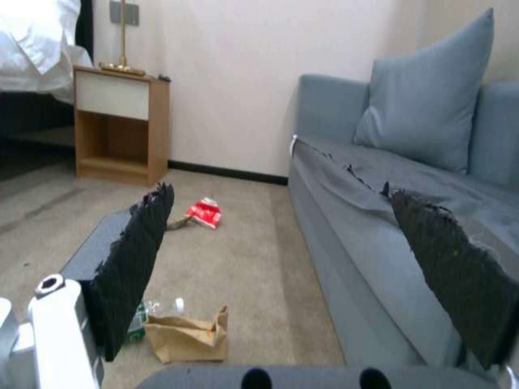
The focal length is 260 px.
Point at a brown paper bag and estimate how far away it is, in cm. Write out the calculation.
Position in the image: (177, 338)
Endpoints: (150, 342), (226, 333)
Size in the image = sqrt((226 - 150)^2 + (342 - 333)^2) = 77 px
Actual size ≈ 16.3 cm
Distance from the camera = focal length * actual size / size in the image = 260 * 16.3 / 77 = 55.0 cm
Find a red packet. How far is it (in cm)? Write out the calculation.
Position in the image: (204, 212)
Endpoints: (193, 205), (220, 218)
Size in the image = sqrt((220 - 193)^2 + (218 - 205)^2) = 30 px
Actual size ≈ 13.8 cm
Distance from the camera = focal length * actual size / size in the image = 260 * 13.8 / 30 = 119.6 cm
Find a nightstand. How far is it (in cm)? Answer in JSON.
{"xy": [121, 109], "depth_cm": 134.8}
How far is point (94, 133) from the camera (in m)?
1.50
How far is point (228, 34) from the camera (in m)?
1.66
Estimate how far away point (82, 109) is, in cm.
133.9
